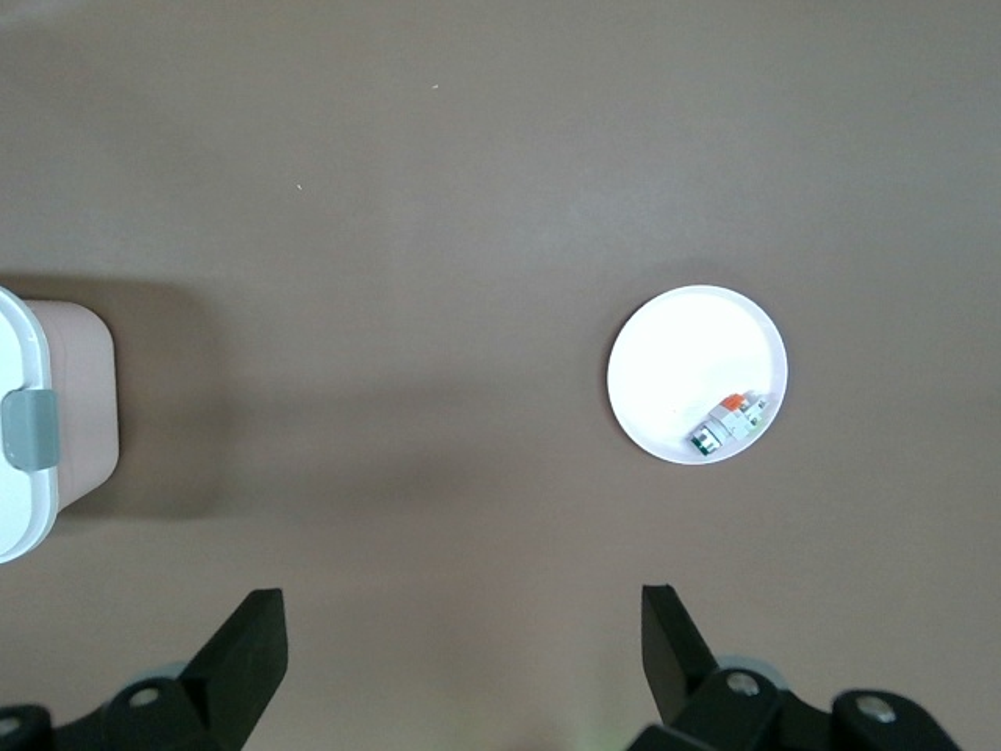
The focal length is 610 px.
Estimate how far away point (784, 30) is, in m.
0.585
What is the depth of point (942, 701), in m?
0.691
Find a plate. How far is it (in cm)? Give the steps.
Location: (699, 344)
Opposite edges: (607, 374), (787, 374)
Span in pixels = 787 − 607 = 180 px
Actual span ≈ 18.6 cm
Depth = focal length × actual span ÷ span in pixels = 610 × 18.6 ÷ 180 = 63.0 cm
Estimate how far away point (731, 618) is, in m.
0.674
